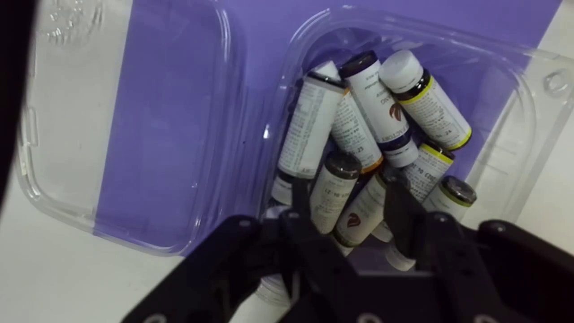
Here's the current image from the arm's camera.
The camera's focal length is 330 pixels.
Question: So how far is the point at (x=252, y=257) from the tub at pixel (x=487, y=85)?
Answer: Best guess: 0.209 meters.

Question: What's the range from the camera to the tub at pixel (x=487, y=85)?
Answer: 0.230 meters.

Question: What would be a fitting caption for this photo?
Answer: A black gripper reaches over a clear plastic container of small labeled bottles.

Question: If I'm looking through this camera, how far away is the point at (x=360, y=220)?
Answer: 0.225 meters.

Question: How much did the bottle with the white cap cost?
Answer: The photo doesn't show what it cost, so I can't tell.

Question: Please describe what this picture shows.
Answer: Several small bottles with white labels, some trimmed in yellow, lie in a clear plastic container on a purple and white surface, with a similar clear piece that looks empty beside it and a black gripper in the foreground.

